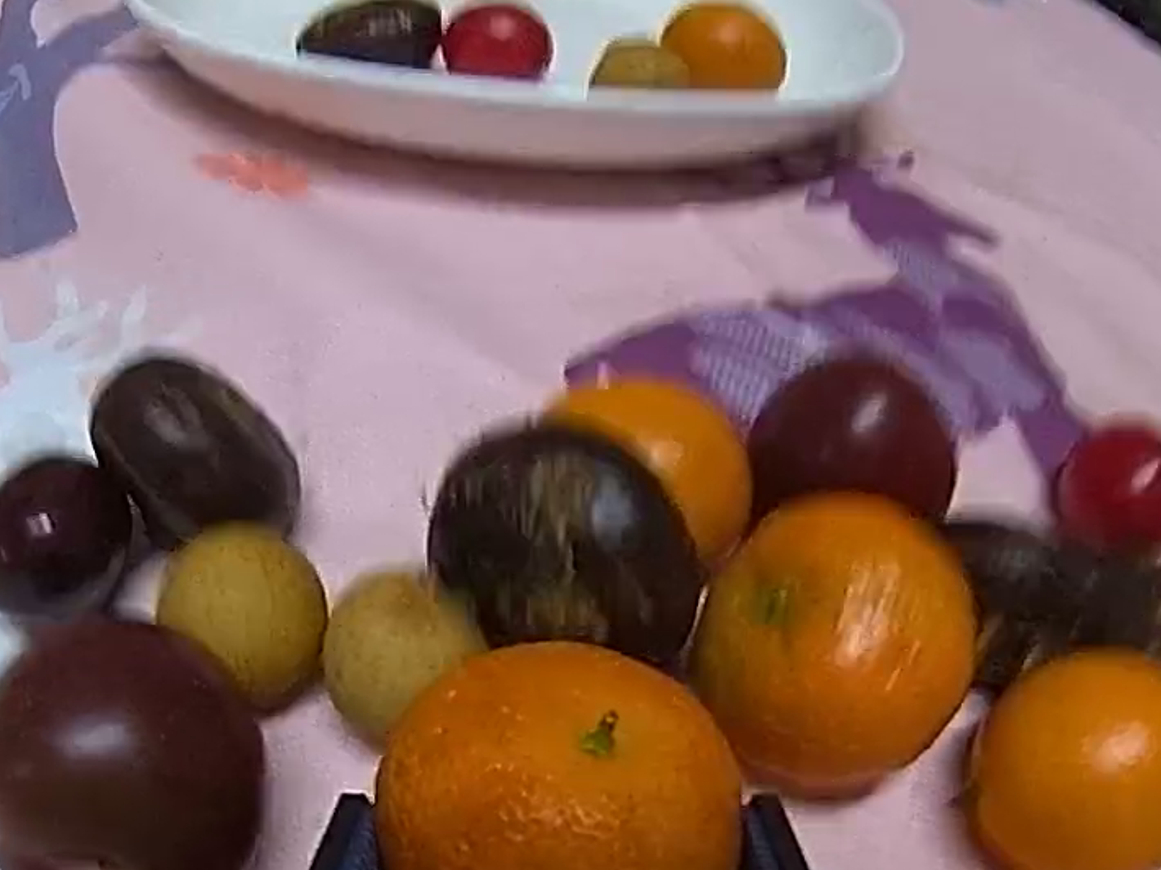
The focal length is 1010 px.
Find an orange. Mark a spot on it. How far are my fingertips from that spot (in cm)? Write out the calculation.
Where the fingertips would meet: at (554, 839), depth ≈ 13.1 cm
Orange: at (563, 818), depth ≈ 10.2 cm
Forward = object depth - fingertip depth = 10.2 - 13.1 = -2.9 cm
Right of the fingertips ≈ 0.1 cm
Down from the fingertips ≈ -1.0 cm
Straight-line distance = √(forward² + right² + down²) = √((-2.9)² + 0.1² + (-1.0)²) = 3.1 cm
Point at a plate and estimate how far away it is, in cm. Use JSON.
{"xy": [833, 107], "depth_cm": 23.8}
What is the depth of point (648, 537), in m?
0.137
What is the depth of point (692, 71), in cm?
25.7
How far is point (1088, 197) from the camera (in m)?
0.302
